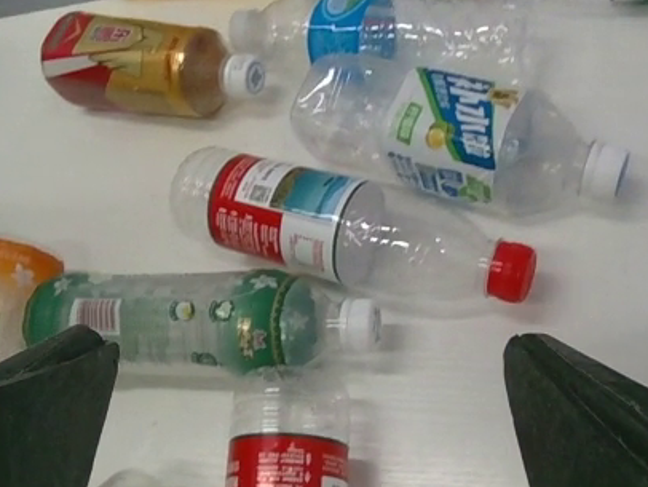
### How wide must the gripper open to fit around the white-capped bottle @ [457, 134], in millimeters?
71 mm

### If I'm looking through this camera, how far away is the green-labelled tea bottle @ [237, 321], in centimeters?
37.1 cm

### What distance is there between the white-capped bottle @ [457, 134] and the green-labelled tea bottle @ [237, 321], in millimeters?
158 mm

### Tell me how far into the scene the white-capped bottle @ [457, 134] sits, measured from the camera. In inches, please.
14.9 in

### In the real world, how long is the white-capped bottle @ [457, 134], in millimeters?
196 mm

